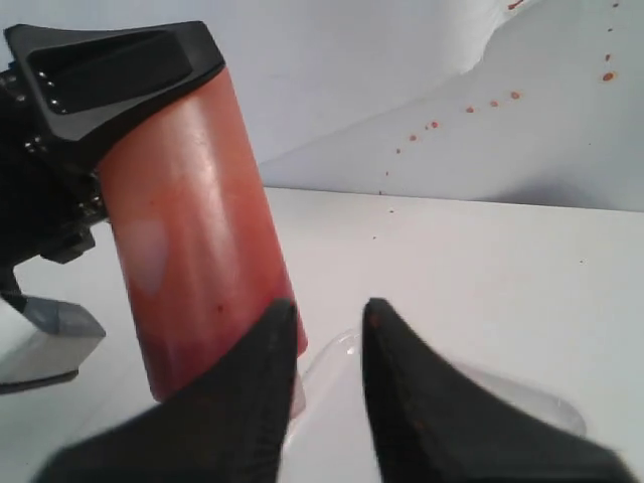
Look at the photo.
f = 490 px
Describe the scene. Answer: A long reddish box is held up at the left by a black mechanical gripper, above a white surface. A pale, round-cornered tray-like object lies on the surface, and a light wall with a row of small reddish spots is behind. Two blurry dark gripper fingers show at the bottom edge.
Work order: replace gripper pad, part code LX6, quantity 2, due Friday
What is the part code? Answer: LX6
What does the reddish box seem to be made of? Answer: Cardboard, it seems
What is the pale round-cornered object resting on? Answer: The white surface
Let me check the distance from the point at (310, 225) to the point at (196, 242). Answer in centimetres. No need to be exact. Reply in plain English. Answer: They're about 44 cm apart.
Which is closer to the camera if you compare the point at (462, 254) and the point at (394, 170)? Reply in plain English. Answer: The closer one is the point at (462, 254).
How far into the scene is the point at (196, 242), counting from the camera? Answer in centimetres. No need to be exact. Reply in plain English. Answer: Close to 17 cm.
